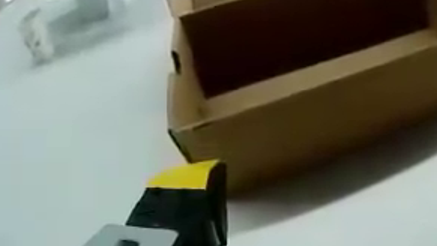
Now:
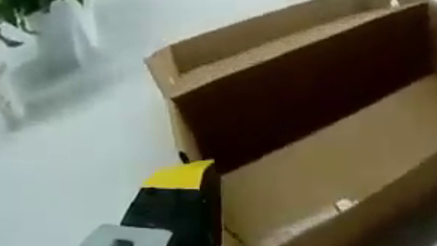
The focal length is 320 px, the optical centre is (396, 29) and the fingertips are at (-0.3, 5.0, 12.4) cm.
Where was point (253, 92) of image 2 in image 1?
[252, 18]
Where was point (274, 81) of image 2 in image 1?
[272, 11]
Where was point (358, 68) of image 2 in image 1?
[351, 11]
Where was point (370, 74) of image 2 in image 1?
[363, 19]
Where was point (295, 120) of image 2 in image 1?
[290, 52]
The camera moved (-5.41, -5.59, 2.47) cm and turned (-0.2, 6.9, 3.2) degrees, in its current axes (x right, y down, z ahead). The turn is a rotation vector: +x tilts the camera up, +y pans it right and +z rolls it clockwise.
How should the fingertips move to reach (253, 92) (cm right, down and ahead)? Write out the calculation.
In image 1: (252, 18)
Lens distortion: too large to triangulate
Estimated depth ≈ 25.6 cm
Right of the camera ≈ -12.6 cm
Down from the camera ≈ 5.5 cm
Offset = (right, down, depth) - fingertips = (-12.6, 5.5, 25.6) - (-0.3, 5.0, 12.4) = (-12.3, 0.5, 13.2) cm
Between the fingers? no
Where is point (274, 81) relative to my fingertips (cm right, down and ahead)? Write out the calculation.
In image 1: (272, 11)
Lens distortion: small
With the camera's turn undone = (272, 11) rotated by (0.2, -6.9, -3.2) degrees = (224, 17)
Disparity in y = 17 - 81 = -64 px
Pixels from centre = 17 - 29 = -12 px
Depth = (focal length × move down - pixels from centre × move ahead) / disparity = (320 × (-5.59) - (-12) × 2.47) / (-64) = (-1788.8 - (-29.64)) / (-64) = -1759.16 / (-64) = 27.5 cm
Right of the camera ≈ -11.2 cm
Down from the camera ≈ 4.8 cm
Offset = (right, down, depth) - fingertips = (-11.2, 4.8, 27.5) - (-0.3, 5.0, 12.4) = (-10.9, -0.2, 15.1) cm
Between the fingers? no
